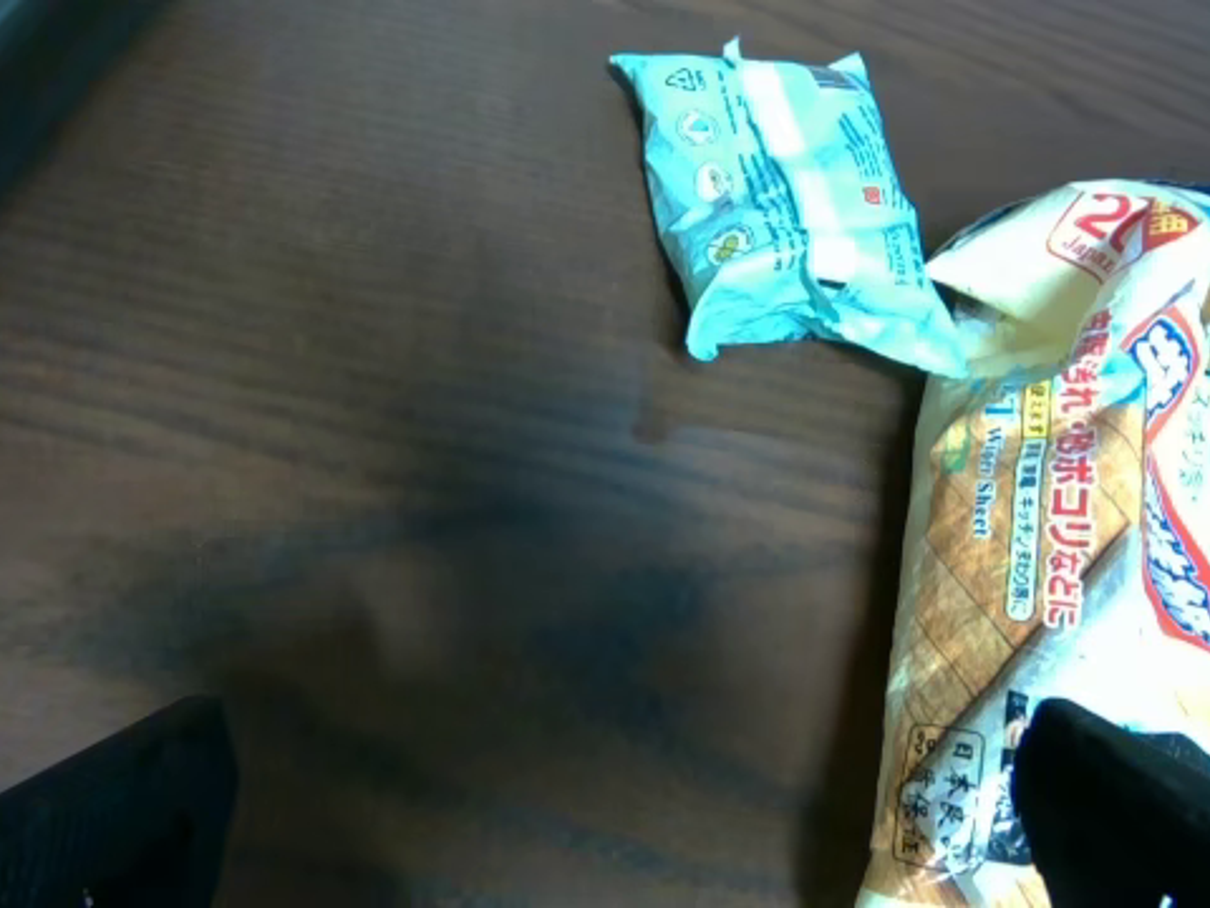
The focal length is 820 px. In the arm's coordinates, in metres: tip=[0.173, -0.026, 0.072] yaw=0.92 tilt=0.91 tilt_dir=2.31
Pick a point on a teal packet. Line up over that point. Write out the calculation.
Teal packet: at (777, 187)
Where the gripper would land: (516, 781)
Offset right in the image ≈ 0.057 m
Offset up in the image ≈ 0.146 m
Image right, in the arm's axes = (cos(yaw), sin(yaw)) = (cos(0.92), sin(0.92)) = (0.606, 0.796)
Image up, in the arm's axes = (-sin(yaw), cos(yaw)) = (-0.796, 0.606)
Move = offset right × image right + offset up × image up = 0.057 × (0.606, 0.796) + 0.146 × (-0.796, 0.606) = (-0.082, 0.134) m
New position = tip + move = (0.173, -0.026) + (-0.082, 0.134) = (0.091, 0.108) m
Distance to move = √((-0.082)² + 0.134²) = 0.157 m
Lined up already (within 0.02 m)? 0.157 ≥ 0.02, so no
